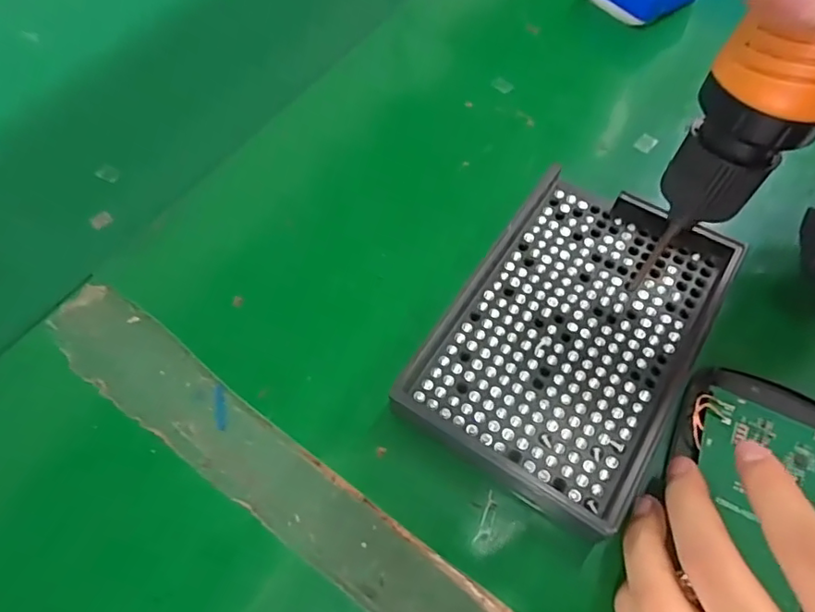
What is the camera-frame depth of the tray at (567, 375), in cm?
22.5
